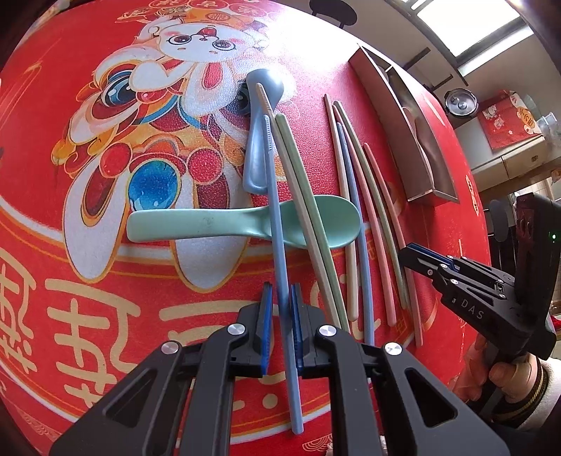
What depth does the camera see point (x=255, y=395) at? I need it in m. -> About 0.110 m.
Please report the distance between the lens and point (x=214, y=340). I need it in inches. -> I'd say 2.8 in.
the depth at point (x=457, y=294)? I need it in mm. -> Close to 109 mm.
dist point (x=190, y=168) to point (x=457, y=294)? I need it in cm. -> Best guess: 20.3 cm.
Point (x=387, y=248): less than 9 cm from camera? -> No.
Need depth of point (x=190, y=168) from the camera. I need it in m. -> Close to 0.128 m.
